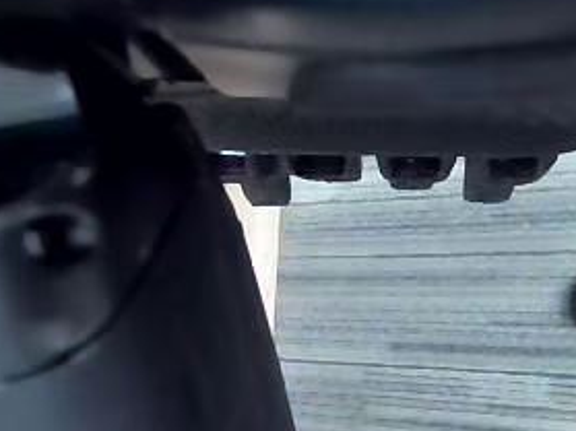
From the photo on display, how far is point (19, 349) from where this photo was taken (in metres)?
0.053

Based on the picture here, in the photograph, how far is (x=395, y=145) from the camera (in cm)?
8.9

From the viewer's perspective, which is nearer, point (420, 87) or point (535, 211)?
point (420, 87)

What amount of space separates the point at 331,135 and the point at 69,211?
0.138 ft

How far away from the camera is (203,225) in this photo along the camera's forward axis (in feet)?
0.214

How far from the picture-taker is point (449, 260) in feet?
2.138

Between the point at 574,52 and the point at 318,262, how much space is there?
0.677 m

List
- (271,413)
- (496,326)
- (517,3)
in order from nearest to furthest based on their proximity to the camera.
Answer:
1. (517,3)
2. (271,413)
3. (496,326)

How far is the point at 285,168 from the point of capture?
4.24 inches

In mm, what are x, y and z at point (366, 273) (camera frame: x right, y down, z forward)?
(88, 66, 696)

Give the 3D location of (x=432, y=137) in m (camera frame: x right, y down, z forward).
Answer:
(0.019, -0.010, 0.085)

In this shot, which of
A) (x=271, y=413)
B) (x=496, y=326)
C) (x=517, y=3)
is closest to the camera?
(x=517, y=3)

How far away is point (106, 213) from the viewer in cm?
5.4

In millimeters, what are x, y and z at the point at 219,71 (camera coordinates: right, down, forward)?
(-6, -13, 61)

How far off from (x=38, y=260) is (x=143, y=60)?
0.067ft

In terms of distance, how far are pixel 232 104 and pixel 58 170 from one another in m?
0.028

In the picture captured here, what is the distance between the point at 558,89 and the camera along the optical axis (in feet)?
0.215

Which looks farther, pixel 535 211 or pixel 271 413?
pixel 535 211

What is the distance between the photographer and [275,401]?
0.254 feet

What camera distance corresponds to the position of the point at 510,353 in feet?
1.956

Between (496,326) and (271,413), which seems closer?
(271,413)

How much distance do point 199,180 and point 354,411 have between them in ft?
2.111

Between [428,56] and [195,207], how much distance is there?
26mm
